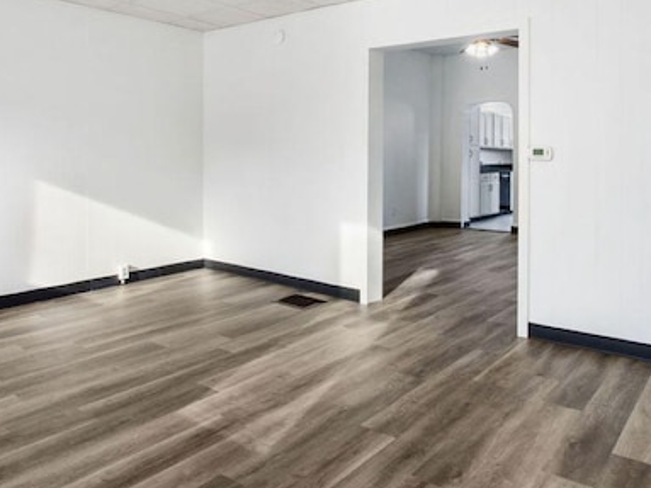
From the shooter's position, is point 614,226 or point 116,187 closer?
point 614,226

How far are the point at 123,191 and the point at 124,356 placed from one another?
8.17ft

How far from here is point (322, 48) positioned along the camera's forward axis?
517cm

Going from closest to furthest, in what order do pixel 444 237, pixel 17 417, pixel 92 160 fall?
pixel 17 417 < pixel 92 160 < pixel 444 237

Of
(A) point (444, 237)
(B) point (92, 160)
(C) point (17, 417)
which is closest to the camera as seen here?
(C) point (17, 417)

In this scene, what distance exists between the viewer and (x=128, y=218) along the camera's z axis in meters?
5.86

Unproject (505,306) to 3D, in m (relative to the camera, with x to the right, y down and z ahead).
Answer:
(1.67, 0.57, 4.91)

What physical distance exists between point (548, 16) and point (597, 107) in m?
0.78

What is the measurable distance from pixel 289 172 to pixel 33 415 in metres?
3.36

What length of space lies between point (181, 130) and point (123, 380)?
360 centimetres

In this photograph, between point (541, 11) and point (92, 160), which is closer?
point (541, 11)

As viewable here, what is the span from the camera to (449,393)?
3.15 m

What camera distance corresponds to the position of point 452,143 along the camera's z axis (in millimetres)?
10274

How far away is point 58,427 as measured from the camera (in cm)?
283

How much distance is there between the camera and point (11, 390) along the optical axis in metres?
3.28

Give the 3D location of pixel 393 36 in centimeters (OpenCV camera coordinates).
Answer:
(61, -184, 461)

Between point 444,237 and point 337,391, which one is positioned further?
point 444,237

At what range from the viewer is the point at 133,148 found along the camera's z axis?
5807 millimetres

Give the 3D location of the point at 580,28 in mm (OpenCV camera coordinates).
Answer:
(1818, -1537, 3639)

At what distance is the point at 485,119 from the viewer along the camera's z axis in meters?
11.4

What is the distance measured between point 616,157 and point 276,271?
3.56 meters

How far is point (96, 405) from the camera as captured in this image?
3.08m

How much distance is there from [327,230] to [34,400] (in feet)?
9.71
